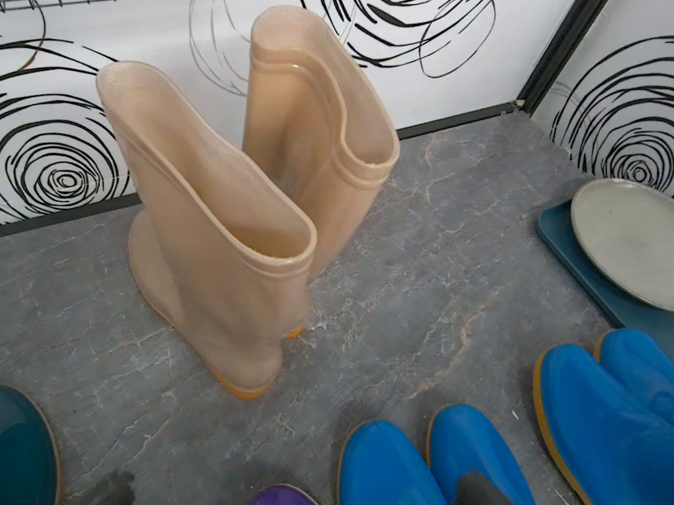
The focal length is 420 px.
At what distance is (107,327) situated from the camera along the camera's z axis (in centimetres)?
41.8

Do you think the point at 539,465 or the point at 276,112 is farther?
the point at 539,465

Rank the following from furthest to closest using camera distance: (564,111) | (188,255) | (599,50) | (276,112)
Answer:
(564,111), (599,50), (276,112), (188,255)

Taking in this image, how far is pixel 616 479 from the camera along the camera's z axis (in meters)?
0.40

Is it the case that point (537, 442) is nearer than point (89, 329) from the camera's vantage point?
No

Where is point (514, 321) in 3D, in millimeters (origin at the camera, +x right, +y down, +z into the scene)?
(208, 77, 523)

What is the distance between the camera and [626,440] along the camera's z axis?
1.337 feet

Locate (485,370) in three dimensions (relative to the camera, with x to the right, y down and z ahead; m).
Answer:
(0.160, 0.122, 0.482)

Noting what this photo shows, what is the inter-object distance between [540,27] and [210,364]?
67.4 centimetres

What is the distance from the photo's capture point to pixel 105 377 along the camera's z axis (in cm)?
39.3

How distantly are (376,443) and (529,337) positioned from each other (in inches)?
9.61

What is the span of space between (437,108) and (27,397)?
66.9cm

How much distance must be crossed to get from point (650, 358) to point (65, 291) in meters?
0.63

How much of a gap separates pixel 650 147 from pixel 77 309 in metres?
0.80

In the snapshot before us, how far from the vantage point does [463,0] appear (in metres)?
0.57

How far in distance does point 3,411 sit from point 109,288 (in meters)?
0.15

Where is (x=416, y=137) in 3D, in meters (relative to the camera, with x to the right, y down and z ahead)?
(0.127, -0.179, 0.706)

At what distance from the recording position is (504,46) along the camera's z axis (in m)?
0.67

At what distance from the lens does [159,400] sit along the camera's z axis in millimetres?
393

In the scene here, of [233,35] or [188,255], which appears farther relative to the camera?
[233,35]

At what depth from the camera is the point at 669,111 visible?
635 mm

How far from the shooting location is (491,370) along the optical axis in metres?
0.48

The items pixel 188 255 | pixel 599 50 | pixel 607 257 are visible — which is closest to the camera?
pixel 188 255
